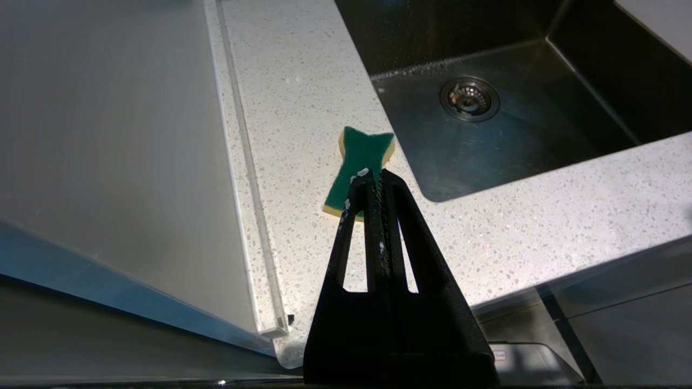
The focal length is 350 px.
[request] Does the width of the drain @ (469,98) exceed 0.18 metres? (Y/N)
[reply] N.
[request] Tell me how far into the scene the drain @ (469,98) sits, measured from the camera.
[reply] 0.708 metres.
